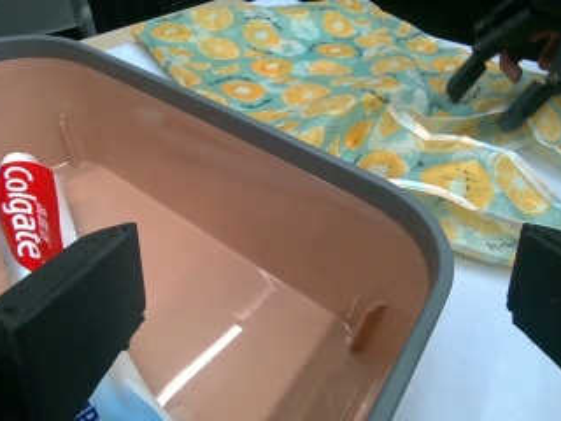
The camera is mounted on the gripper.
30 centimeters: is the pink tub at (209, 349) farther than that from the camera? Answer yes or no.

no

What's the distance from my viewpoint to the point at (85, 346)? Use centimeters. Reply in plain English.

Roughly 7 centimeters.

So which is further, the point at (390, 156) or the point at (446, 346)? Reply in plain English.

The point at (390, 156) lies farther out.

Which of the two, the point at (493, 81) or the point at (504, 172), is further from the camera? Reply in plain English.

The more distant is the point at (493, 81).

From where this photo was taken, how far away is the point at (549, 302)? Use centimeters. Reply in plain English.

It's about 7 centimeters away.

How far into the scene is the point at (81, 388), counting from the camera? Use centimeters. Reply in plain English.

7 centimeters from the camera.

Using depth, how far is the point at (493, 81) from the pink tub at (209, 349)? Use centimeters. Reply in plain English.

About 39 centimeters.

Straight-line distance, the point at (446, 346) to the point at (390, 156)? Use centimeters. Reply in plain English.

Around 16 centimeters.

